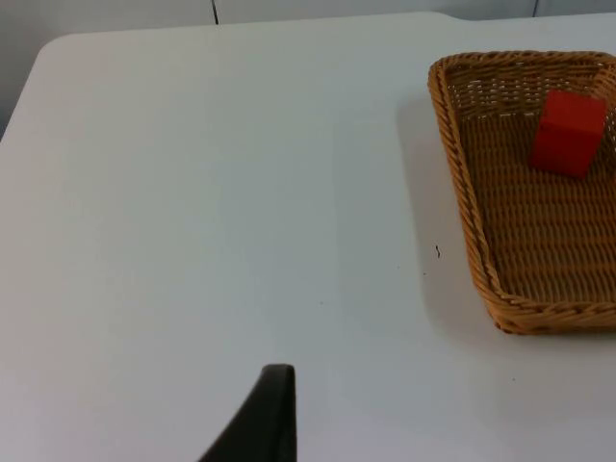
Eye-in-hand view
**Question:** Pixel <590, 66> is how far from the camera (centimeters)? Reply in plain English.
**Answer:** The z-distance from the camera to pixel <590, 66> is 56.7 cm.

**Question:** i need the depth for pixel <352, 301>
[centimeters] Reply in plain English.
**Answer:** The depth of pixel <352, 301> is 47.9 cm.

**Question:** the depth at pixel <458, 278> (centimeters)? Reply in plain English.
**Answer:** Seen from the camera, pixel <458, 278> lies at a depth of 48.6 cm.

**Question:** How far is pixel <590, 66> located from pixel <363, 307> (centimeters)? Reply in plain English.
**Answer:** The vector from pixel <590, 66> to pixel <363, 307> has a length of 32.7 cm.

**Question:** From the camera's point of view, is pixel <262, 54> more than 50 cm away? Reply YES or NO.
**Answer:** YES

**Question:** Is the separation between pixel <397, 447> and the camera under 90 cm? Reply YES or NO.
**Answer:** YES

